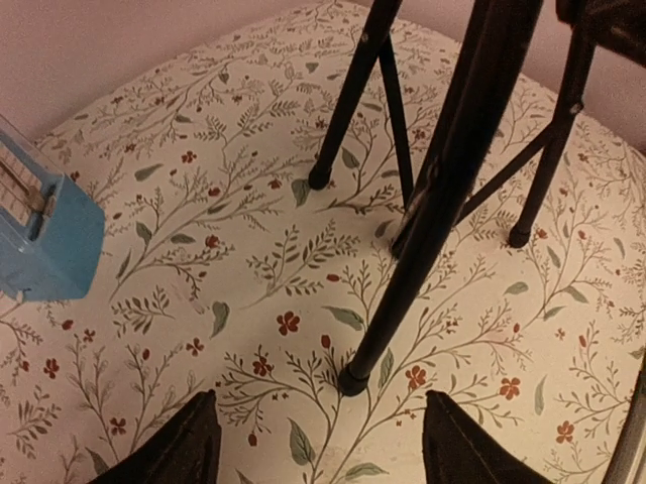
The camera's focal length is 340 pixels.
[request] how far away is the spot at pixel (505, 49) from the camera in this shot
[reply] 7.0 centimeters.
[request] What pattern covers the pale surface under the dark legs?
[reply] It has a pattern of small red flowers, leafy sprigs and thin branching stems.
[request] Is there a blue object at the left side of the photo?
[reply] Yes, there is.
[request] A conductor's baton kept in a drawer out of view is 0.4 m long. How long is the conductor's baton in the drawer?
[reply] The baton is 0.4 m long.
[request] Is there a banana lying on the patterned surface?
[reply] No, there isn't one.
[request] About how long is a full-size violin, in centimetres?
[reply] About 60 cm
